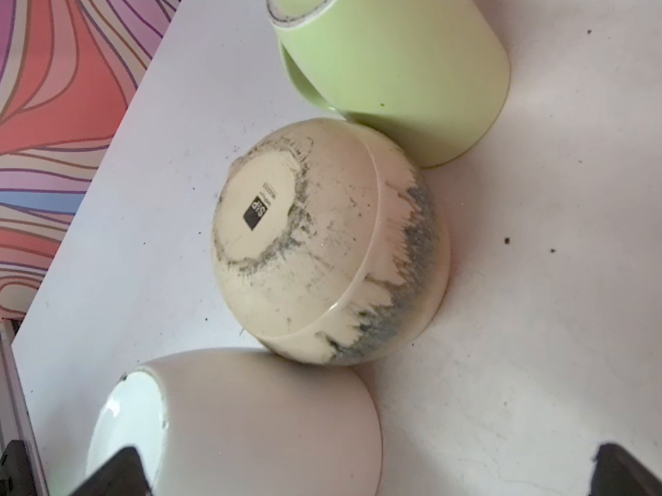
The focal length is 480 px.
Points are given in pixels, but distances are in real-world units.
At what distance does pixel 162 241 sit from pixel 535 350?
0.332 meters

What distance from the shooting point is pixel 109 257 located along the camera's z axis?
0.490 meters

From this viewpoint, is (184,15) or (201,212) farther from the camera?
(184,15)

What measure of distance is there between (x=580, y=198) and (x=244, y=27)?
36.2cm

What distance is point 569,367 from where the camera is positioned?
180mm

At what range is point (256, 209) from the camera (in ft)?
0.622

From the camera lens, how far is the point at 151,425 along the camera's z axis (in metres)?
0.171

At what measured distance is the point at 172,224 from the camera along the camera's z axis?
427mm

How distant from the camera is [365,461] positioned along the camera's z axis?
21.7 centimetres

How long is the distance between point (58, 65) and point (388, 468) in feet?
1.942

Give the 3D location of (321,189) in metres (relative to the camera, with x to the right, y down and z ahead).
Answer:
(-0.003, -0.021, 0.173)

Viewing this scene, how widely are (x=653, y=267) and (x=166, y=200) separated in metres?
0.388

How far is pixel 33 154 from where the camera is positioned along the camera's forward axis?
60.4cm

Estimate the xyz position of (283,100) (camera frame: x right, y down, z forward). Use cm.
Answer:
(-3.7, -10.9, 36.6)

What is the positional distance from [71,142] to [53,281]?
6.76 inches

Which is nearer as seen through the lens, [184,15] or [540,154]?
[540,154]

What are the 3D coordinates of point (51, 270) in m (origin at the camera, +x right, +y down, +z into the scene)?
(-0.327, 0.022, 0.587)

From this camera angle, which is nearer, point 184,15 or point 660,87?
point 660,87

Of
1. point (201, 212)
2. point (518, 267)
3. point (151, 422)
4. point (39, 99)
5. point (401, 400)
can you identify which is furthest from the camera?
point (39, 99)

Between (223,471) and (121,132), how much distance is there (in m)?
0.497

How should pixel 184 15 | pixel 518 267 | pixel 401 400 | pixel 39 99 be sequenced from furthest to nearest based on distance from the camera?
pixel 39 99, pixel 184 15, pixel 401 400, pixel 518 267

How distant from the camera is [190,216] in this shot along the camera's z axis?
0.410 m

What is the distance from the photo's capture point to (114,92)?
0.631 metres
